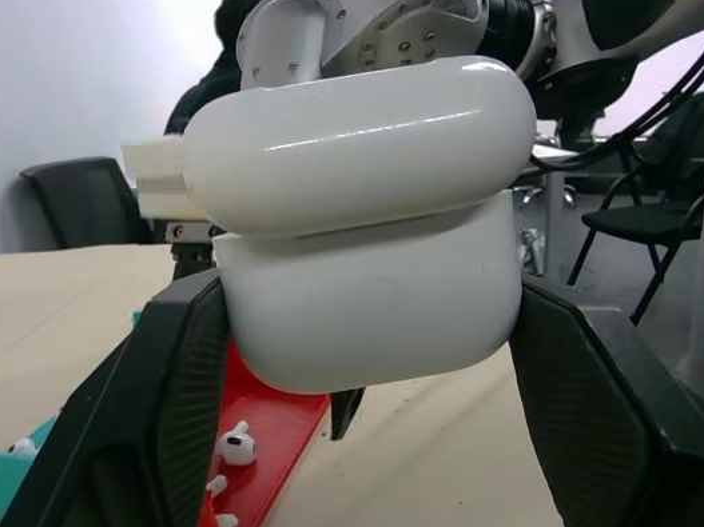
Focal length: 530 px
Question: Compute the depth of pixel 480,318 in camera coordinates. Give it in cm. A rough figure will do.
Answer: 9 centimeters

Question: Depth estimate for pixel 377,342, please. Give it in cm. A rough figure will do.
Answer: 9 centimeters

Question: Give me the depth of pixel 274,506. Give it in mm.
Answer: 255 millimeters

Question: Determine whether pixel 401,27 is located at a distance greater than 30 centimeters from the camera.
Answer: No

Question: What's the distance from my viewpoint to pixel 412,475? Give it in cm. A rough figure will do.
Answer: 28 centimeters

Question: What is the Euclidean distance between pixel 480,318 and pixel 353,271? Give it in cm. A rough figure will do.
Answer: 2 centimeters

